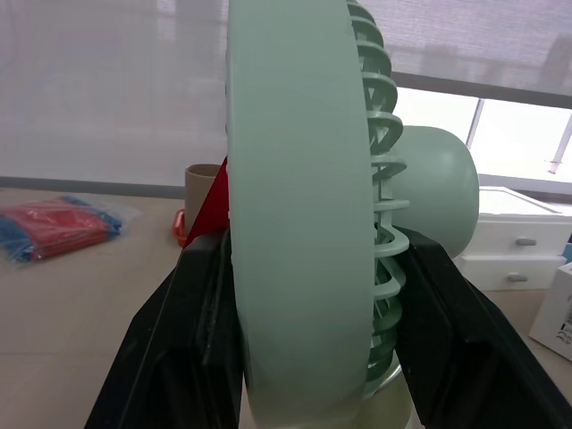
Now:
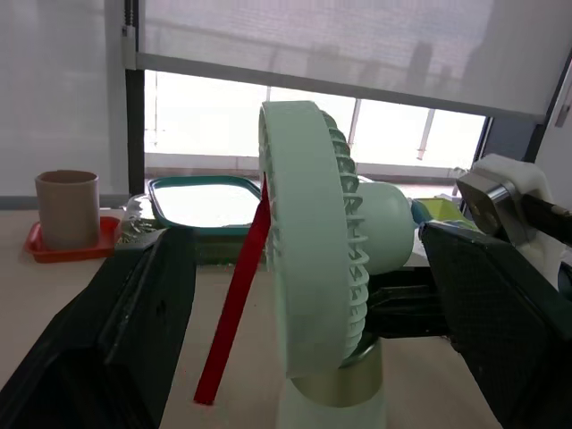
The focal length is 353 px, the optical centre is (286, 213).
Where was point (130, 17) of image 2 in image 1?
hidden
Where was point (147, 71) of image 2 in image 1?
hidden
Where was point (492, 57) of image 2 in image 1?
out of view
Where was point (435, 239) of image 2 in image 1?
on the gripper
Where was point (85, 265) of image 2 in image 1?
hidden
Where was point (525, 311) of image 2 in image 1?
on the gripper
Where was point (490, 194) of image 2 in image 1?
out of view
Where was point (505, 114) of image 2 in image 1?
out of view
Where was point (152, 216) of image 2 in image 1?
hidden
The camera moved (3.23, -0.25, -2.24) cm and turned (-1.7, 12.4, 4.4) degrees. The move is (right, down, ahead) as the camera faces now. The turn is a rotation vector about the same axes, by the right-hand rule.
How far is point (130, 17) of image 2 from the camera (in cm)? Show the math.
Same point in image 1: hidden, so can't triangulate
Depth: about 62.4 cm
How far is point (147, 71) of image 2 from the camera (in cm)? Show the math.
Same point in image 1: hidden, so can't triangulate
Depth: about 67.8 cm
